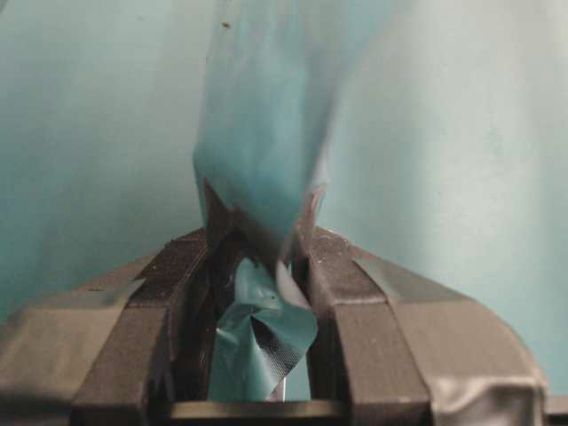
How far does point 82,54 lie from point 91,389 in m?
0.154

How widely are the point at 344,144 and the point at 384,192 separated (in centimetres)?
2.1

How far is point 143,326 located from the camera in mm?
76

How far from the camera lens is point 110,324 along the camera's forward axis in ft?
0.251

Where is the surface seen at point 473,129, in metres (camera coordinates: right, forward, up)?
(0.066, 0.186, 0.026)

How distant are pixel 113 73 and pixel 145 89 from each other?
13 mm

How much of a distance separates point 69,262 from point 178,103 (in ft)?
0.202

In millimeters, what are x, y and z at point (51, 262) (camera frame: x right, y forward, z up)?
(-62, 157, -15)

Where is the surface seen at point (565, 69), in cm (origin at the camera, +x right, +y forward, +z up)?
(10.4, 20.0, 5.0)

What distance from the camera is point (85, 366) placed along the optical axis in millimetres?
69

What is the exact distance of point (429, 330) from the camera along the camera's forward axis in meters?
0.074

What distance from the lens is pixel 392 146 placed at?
0.181 m

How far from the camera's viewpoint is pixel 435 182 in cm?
17.6

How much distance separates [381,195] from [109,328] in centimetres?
11.3

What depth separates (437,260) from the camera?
0.537ft

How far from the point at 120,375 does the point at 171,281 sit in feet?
0.093

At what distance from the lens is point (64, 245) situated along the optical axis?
16.0 cm

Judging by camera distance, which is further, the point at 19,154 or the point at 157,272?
the point at 19,154

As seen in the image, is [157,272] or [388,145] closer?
[157,272]

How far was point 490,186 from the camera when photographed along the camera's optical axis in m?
0.176
